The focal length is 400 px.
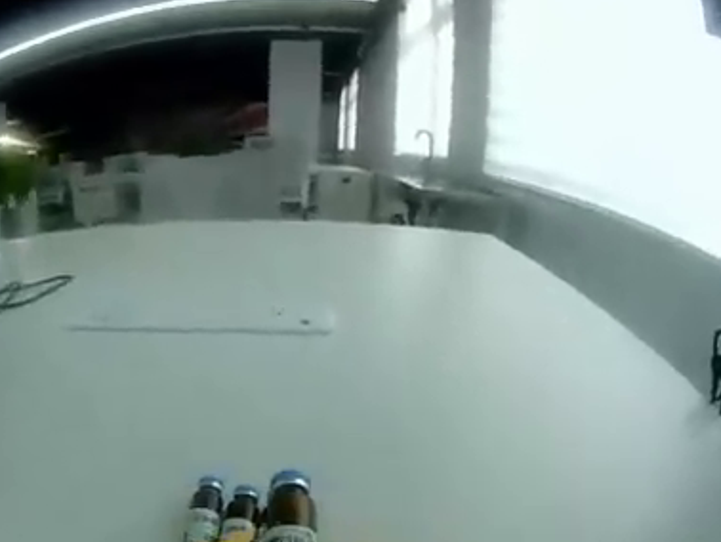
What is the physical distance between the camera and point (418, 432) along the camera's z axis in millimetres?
267

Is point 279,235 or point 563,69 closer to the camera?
point 279,235

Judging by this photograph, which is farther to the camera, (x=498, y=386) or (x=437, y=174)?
(x=437, y=174)

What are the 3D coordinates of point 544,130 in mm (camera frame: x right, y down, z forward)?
(776, -614, 1504)

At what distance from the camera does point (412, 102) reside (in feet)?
10.812

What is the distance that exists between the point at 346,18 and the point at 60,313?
456.2 cm

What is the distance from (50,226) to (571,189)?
4.316 meters

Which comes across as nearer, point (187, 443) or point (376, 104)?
point (187, 443)

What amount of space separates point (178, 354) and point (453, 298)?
0.354 m

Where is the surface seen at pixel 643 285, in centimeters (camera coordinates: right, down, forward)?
(82.6, -0.8, 96.6)

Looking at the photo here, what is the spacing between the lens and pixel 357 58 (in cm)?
456.5

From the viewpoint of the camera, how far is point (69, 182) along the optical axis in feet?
11.264

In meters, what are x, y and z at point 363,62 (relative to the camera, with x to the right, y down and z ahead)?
(0.122, -2.585, 4.500)

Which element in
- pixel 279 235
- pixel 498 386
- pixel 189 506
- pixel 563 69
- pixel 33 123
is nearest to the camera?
pixel 189 506

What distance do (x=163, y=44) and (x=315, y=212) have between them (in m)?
3.001

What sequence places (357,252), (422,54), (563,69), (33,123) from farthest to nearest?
(33,123), (422,54), (563,69), (357,252)

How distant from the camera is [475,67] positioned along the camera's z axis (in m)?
2.074

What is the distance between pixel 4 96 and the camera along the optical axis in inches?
121.69

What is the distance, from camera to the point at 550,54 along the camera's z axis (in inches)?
54.78

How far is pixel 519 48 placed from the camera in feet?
5.297

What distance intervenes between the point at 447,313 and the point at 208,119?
4.408m

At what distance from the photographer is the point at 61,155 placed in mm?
3593

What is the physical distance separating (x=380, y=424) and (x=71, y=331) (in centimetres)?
35.6
